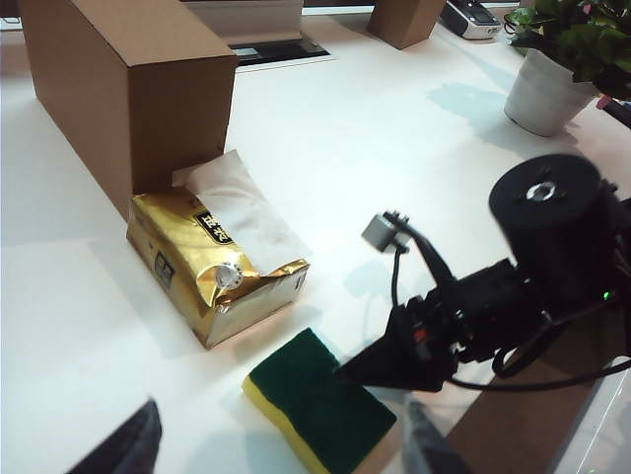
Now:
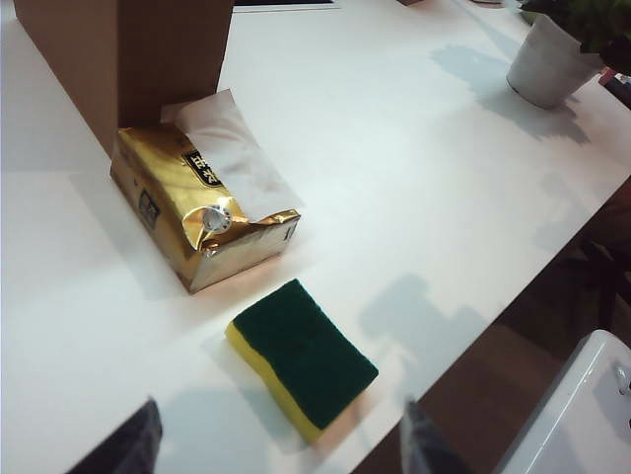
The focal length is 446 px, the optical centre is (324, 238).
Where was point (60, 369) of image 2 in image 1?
[84, 434]
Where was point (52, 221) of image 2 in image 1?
[73, 287]
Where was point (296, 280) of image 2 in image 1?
[309, 329]
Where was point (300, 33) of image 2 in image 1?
[300, 86]
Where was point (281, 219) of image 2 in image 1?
[291, 270]
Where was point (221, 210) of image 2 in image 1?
[232, 266]
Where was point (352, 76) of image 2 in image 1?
[352, 122]
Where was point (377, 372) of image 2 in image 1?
[394, 419]
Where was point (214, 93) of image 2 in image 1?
[221, 154]
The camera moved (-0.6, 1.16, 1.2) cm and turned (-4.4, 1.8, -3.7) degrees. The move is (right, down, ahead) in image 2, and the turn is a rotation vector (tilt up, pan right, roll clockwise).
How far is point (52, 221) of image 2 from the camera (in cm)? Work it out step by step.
Match in image 1: (73, 287)
Lens distortion: small
With the camera's turn undone = (73, 287) rotated by (4.4, -1.8, 3.7) degrees = (54, 236)
Disparity in y = 236 - 221 = 15 px
Pixels from centre = 236 - 238 = -2 px
Depth = (focal length * move down - pixels from centre * move ahead) / disparity = (446 * 1.16 - (-2) * 1.2) / 15 = (517.36 - (-2.4)) / 15 = 519.76 / 15 = 34.7 cm
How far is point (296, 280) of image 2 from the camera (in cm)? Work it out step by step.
Match in image 1: (309, 329)
Lens distortion: small
With the camera's turn undone = (309, 329) rotated by (4.4, -1.8, 3.7) degrees = (291, 292)
Disparity in y = 292 - 280 = 12 px
Pixels from centre = 292 - 238 = 54 px
Depth = (focal length * move down - pixels from centre * move ahead) / disparity = (446 * 1.16 - 54 * 1.2) / 12 = (517.36 - 64.8) / 12 = 452.56 / 12 = 37.7 cm
